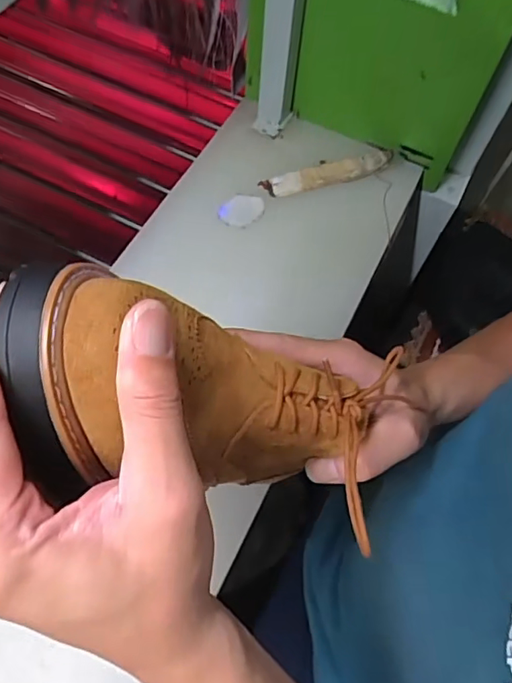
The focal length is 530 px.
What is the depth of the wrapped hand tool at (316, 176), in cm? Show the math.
Opposite edges: (259, 187), (392, 155)
Real size parallel to the image plane ≈ 15.4 cm
Apparent size = √((392 - 259)² + (187 - 155)²) = 137 px
Depth = focal length · real size / apparent size = 530 · 15.4 / 137 = 59.6 cm
